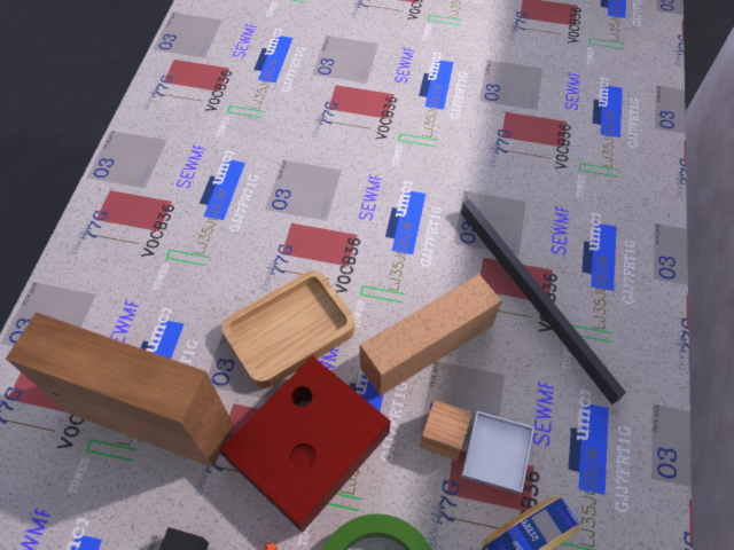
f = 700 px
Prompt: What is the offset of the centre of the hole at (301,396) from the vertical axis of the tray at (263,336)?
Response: 0.091 m

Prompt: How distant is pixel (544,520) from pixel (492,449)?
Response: 0.119 m

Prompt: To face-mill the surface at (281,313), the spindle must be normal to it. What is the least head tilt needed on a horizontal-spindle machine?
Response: 90 deg

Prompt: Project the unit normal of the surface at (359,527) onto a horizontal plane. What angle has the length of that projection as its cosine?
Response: 89 deg

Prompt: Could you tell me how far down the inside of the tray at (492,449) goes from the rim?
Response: 0.008 m

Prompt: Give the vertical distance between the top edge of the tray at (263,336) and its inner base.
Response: 0.013 m

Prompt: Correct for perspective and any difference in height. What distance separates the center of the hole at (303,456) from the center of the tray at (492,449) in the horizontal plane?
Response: 0.189 m

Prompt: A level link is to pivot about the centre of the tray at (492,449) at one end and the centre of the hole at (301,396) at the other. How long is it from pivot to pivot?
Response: 0.198 m

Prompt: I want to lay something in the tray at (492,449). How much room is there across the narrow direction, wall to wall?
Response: 0.055 m

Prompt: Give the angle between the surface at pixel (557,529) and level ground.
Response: 17 deg

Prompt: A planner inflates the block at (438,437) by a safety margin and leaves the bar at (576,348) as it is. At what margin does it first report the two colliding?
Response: 0.140 m

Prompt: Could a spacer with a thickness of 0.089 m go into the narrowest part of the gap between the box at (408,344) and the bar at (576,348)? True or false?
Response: False

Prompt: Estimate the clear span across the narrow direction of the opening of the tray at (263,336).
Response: 0.071 m

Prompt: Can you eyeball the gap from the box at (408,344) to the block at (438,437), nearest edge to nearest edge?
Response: 0.042 m

